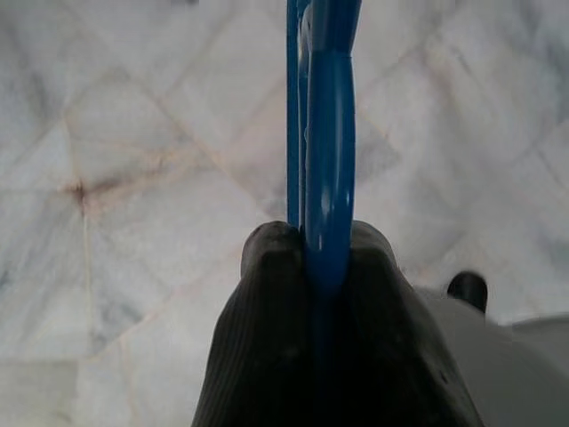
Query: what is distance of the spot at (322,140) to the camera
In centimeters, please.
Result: 6.8
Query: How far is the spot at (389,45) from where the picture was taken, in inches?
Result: 25.4
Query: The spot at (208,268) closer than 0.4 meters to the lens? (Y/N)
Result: N.
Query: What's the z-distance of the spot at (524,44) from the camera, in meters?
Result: 0.642
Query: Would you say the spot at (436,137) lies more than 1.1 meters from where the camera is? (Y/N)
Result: N.
